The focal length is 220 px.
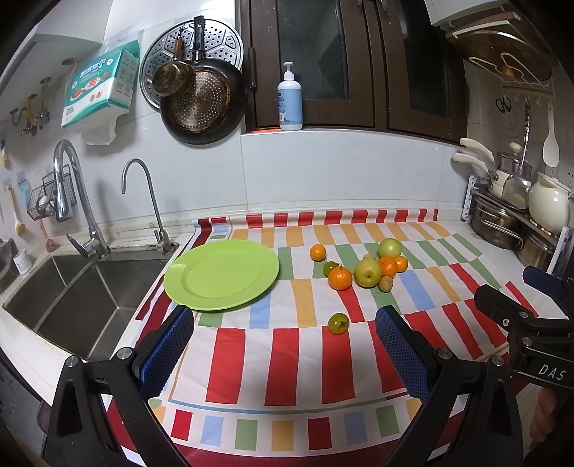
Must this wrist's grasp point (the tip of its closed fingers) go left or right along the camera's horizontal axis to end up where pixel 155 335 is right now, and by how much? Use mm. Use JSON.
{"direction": "left", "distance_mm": 54}

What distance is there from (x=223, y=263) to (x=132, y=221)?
1.358 ft

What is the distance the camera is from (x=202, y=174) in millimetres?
539

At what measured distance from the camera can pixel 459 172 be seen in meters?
0.531

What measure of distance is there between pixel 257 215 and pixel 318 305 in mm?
321

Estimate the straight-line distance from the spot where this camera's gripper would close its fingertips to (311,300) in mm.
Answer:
224

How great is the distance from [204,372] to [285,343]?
114 millimetres

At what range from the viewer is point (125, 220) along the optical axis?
58.7 cm

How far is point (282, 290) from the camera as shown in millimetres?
369

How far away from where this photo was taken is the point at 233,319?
311 mm

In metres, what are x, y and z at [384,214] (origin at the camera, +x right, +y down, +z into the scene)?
(0.282, -0.084, 0.575)

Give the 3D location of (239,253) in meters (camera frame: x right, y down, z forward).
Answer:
(-0.097, 0.020, 0.462)

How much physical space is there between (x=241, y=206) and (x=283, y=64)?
0.402 m

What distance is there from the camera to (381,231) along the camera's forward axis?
0.541m

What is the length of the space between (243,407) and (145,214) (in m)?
0.614

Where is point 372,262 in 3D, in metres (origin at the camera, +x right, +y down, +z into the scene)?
(0.148, 0.031, 0.349)

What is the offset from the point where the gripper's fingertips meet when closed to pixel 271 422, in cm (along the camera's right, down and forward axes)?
(-1.3, 15.3, 4.5)

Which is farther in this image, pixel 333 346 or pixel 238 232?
pixel 238 232

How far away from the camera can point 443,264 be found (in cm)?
39.6

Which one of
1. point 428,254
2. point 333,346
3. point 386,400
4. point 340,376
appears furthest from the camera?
point 428,254

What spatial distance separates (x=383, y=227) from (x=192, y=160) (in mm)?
547

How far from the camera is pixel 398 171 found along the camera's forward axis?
54.1 cm

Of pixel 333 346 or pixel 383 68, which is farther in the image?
pixel 383 68

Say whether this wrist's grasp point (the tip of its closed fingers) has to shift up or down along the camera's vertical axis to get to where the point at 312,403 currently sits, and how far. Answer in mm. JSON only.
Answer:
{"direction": "down", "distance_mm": 139}

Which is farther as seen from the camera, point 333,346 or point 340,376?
point 333,346

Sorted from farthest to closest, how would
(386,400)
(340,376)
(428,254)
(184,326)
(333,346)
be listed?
1. (428,254)
2. (333,346)
3. (340,376)
4. (386,400)
5. (184,326)

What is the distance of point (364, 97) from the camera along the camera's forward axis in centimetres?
50.0
